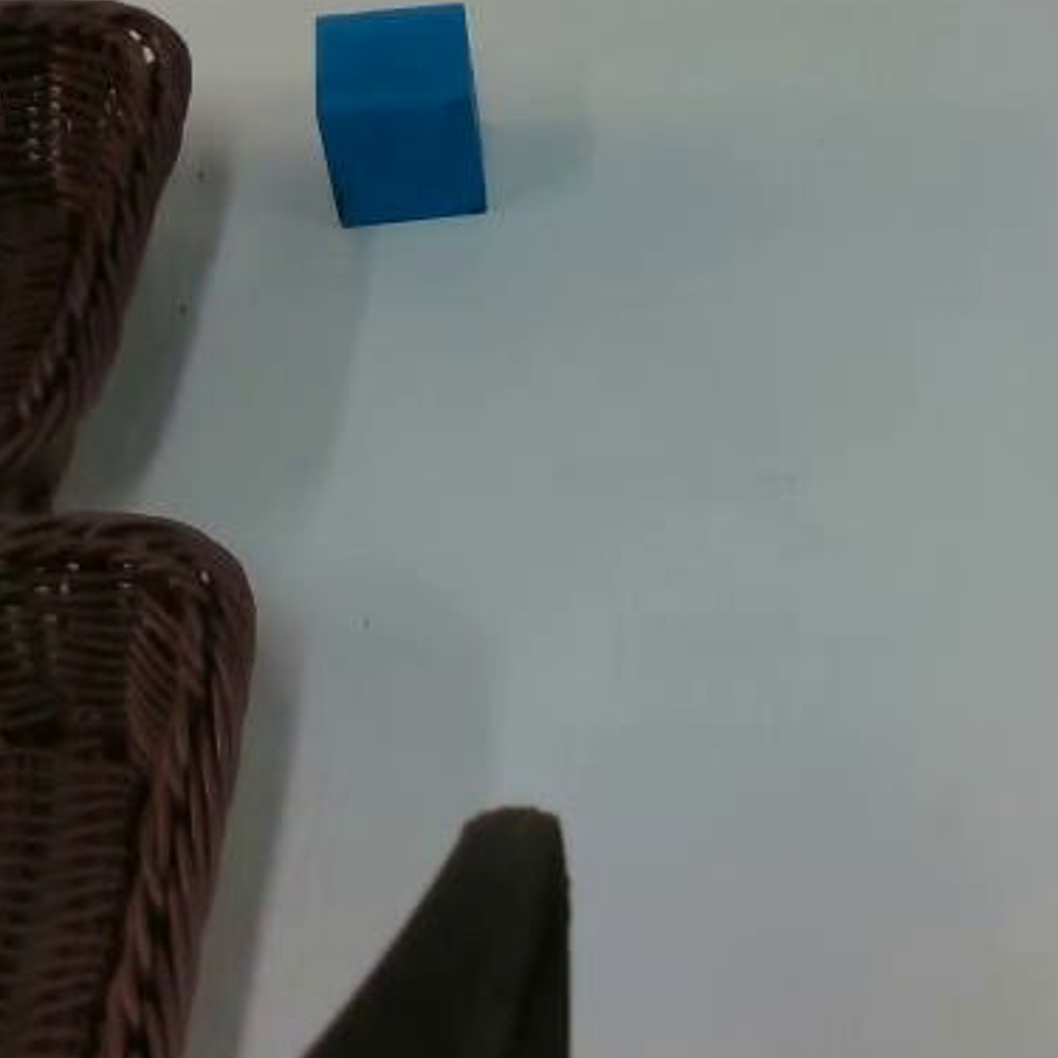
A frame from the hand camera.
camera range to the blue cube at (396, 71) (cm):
54.5
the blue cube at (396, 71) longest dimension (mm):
68
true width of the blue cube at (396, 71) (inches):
1.9
